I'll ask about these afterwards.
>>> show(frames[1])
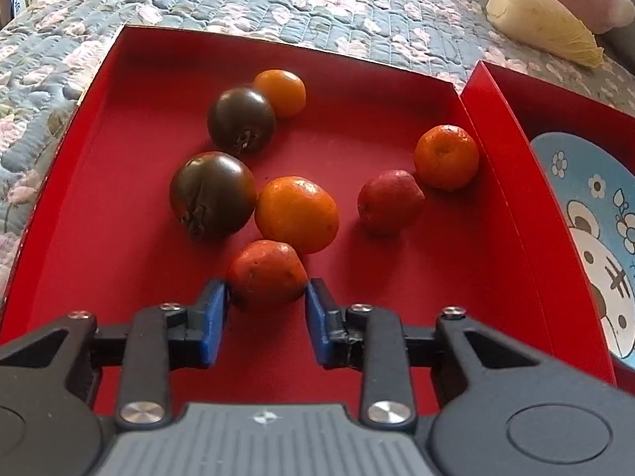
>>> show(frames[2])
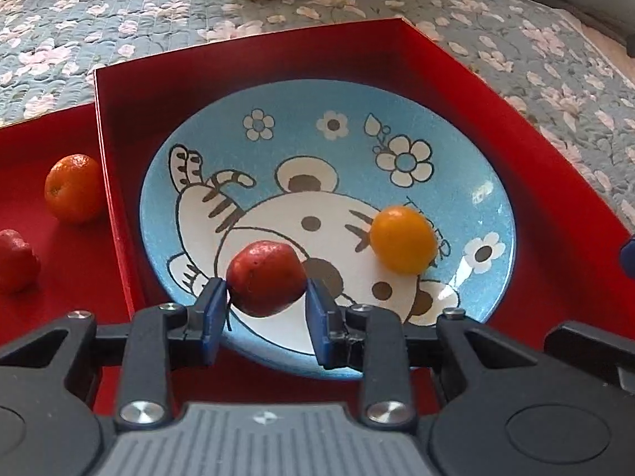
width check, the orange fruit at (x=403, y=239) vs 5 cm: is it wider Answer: no
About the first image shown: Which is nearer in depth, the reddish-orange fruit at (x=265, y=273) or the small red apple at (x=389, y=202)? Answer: Should be the reddish-orange fruit.
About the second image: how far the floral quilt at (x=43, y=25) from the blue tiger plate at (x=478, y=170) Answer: It comes to 48.7 cm.
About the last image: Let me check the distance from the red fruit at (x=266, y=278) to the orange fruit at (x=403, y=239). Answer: approx 8.7 cm
